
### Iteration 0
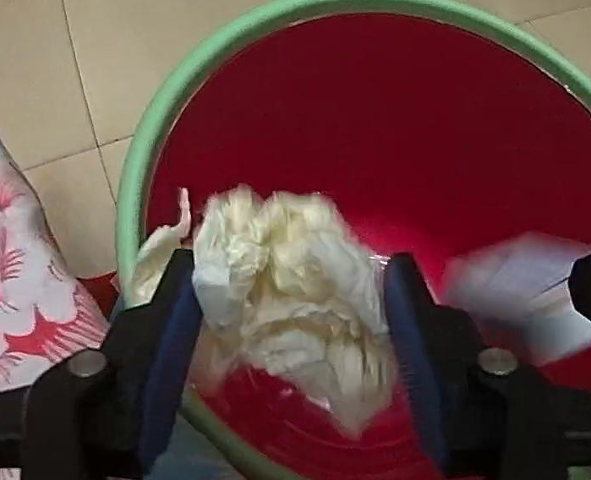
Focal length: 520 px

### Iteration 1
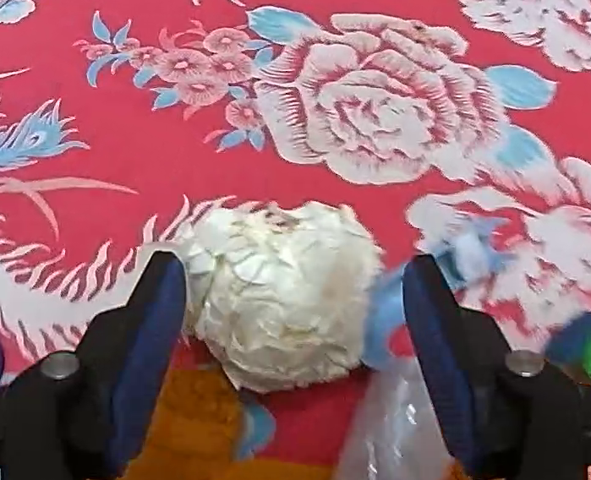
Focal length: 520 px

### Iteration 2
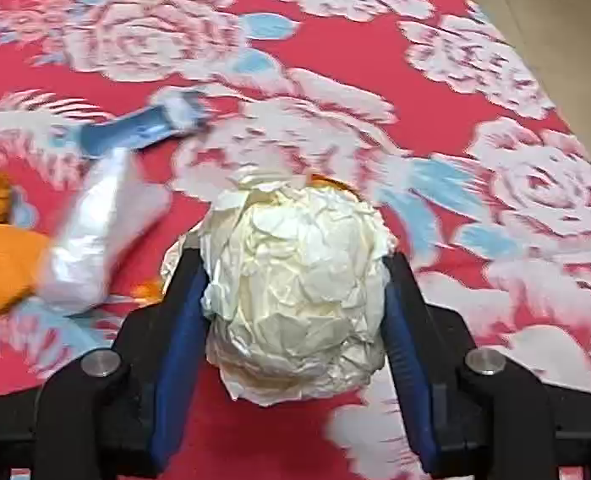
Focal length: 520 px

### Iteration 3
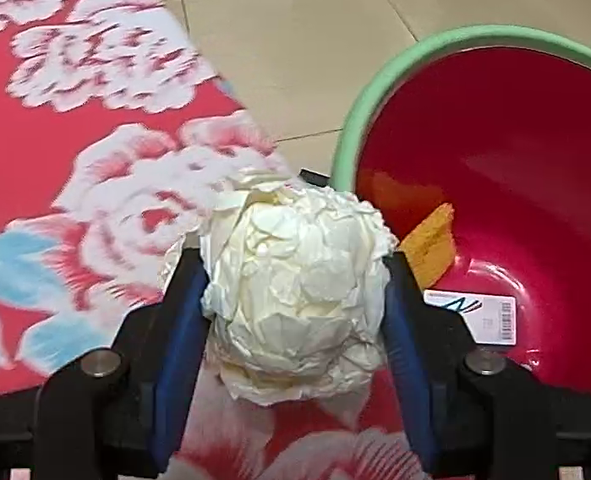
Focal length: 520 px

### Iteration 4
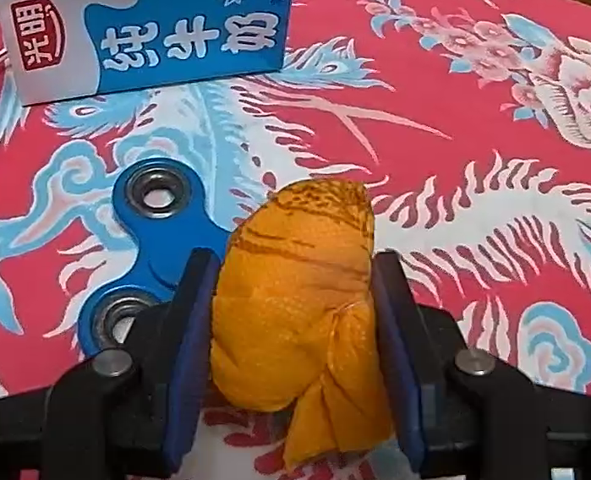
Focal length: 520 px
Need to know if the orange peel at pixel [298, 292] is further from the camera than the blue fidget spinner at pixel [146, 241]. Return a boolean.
False
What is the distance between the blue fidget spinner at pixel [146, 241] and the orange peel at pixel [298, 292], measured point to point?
0.06 metres
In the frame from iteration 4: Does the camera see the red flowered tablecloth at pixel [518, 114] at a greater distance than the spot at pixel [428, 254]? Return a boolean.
True
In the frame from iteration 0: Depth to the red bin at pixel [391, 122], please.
0.32 metres
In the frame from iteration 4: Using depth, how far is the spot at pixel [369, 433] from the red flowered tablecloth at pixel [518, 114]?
0.16 metres
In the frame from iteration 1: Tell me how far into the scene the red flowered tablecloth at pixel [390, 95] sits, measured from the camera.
0.23 metres
